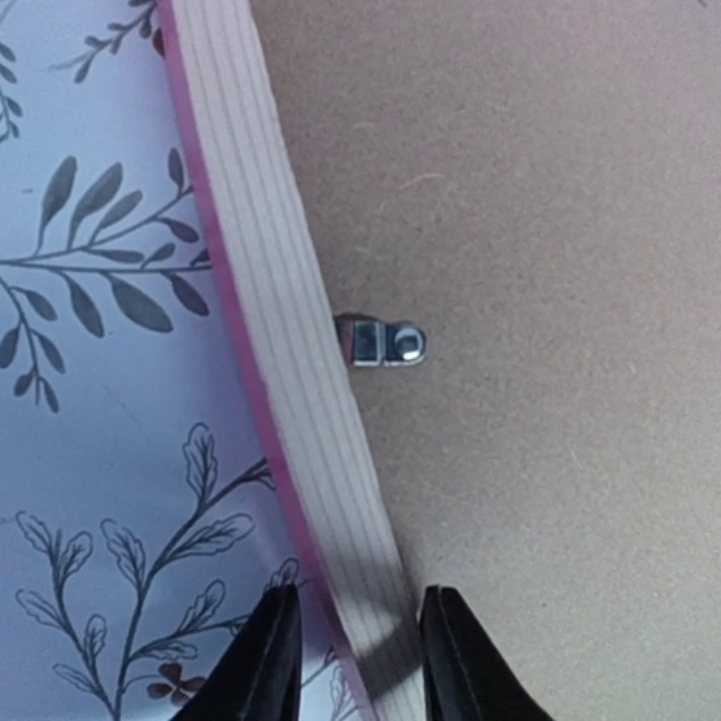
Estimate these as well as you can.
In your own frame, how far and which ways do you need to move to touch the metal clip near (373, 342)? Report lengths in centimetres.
0.2 cm right, 4.5 cm up, 2.6 cm forward
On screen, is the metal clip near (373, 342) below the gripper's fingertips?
no
